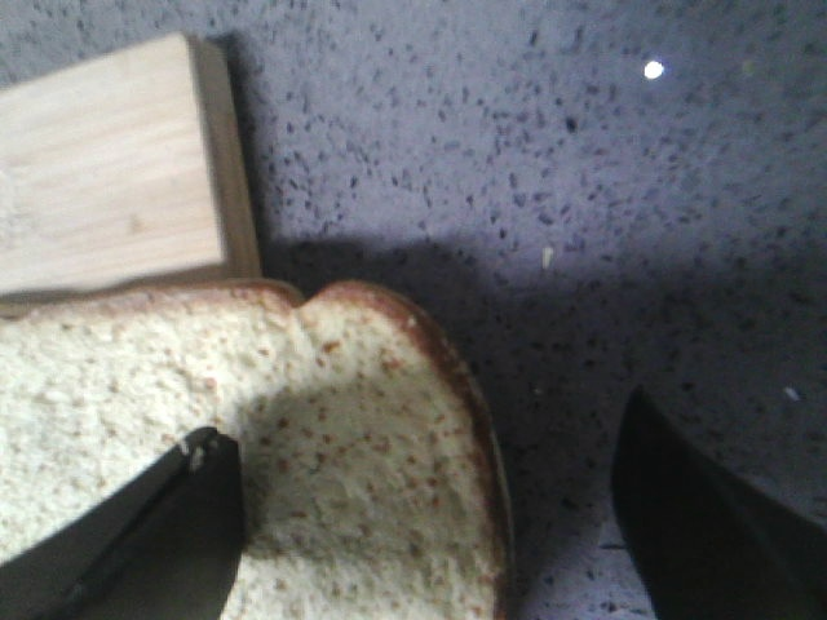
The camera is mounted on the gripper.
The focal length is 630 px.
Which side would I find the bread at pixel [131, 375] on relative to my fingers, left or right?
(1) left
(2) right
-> (1)
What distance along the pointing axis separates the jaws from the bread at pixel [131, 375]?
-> 19 mm.
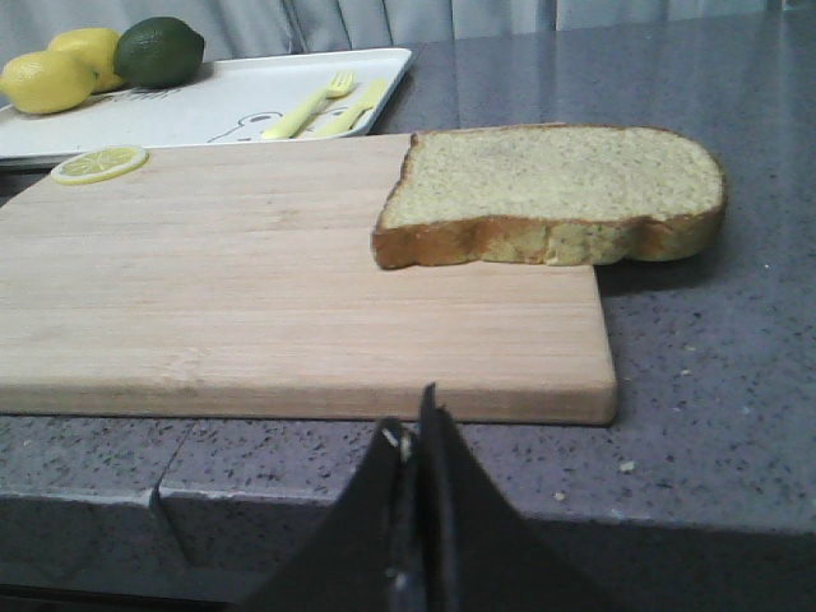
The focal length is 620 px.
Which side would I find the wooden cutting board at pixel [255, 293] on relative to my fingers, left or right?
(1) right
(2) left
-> (2)
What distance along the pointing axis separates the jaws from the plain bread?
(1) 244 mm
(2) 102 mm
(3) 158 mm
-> (3)
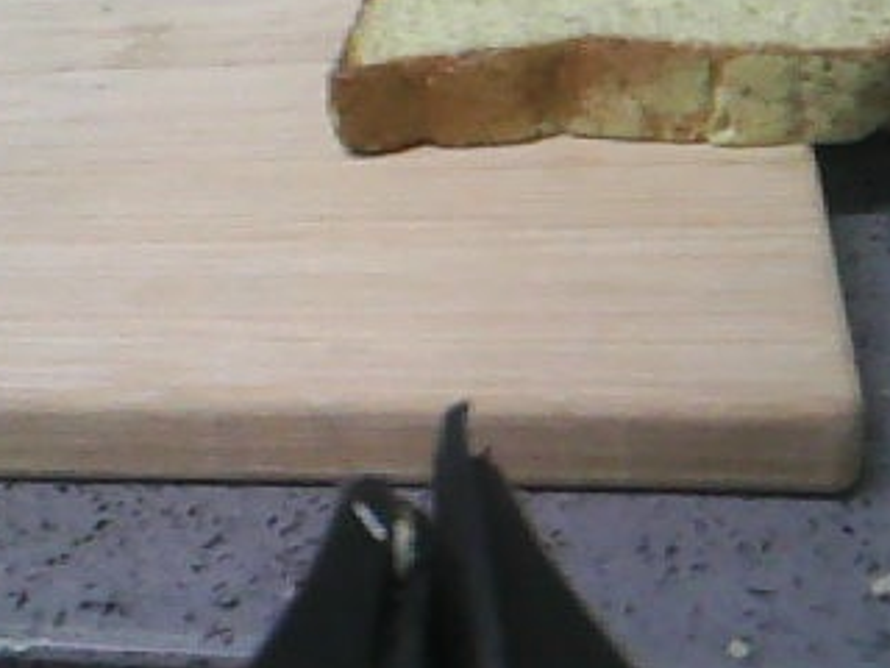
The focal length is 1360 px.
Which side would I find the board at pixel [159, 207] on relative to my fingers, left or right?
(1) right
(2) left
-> (2)
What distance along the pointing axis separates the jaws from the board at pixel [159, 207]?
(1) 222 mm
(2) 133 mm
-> (2)
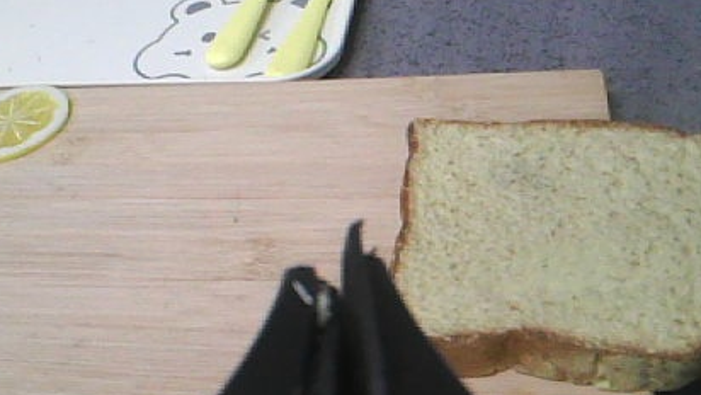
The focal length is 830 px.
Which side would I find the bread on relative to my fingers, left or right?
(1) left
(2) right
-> (2)
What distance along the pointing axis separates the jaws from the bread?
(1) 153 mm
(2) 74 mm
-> (1)
